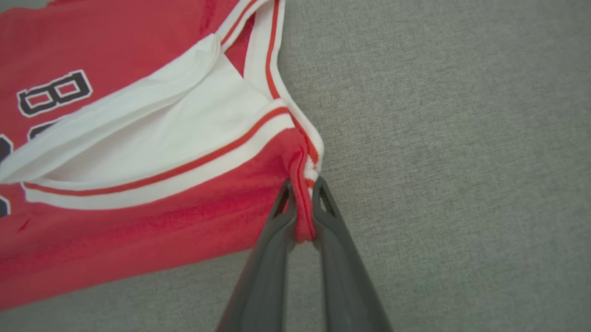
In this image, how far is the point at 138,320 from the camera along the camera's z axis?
127 mm

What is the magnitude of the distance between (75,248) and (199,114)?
0.110 metres

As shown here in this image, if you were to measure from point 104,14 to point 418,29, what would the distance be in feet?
0.738

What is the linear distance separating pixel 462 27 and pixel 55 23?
0.295 meters

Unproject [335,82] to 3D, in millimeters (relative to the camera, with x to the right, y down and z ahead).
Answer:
(25, -52, 143)

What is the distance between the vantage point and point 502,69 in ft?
0.455

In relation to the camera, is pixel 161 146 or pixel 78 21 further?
pixel 78 21

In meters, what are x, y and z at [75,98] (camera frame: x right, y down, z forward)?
(-0.152, -0.046, 0.151)

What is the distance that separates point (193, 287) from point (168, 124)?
95 mm

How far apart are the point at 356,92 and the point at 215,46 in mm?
93

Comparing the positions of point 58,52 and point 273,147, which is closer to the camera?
point 273,147

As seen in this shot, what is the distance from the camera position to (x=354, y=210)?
0.423ft

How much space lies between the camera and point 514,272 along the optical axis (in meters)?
0.120

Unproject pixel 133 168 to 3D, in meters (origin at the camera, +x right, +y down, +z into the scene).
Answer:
(-0.094, 0.002, 0.131)

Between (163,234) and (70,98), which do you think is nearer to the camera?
(163,234)

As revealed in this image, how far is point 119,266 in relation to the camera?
0.128 meters

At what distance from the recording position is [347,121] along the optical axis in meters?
0.138

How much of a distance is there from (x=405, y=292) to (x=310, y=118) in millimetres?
111

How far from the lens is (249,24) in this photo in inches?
5.97

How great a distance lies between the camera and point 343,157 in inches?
5.28

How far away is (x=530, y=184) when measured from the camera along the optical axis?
4.95 inches
